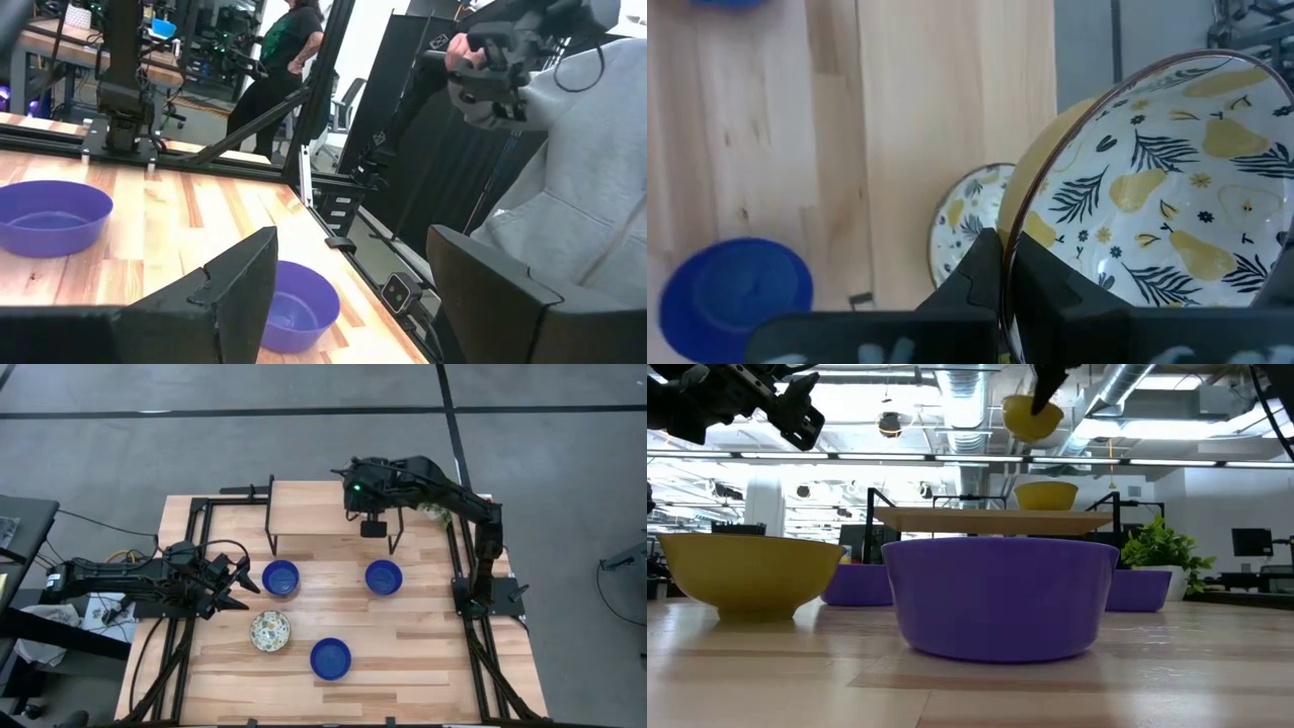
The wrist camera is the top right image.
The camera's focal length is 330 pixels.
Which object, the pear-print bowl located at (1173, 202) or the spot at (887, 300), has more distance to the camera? the spot at (887, 300)
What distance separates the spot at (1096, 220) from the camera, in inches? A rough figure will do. about 6 in
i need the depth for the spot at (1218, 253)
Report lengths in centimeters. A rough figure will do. about 15 cm
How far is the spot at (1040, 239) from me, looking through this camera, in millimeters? about 136 mm
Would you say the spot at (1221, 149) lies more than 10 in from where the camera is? no
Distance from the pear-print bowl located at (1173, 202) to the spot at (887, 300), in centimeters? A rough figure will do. about 21 cm
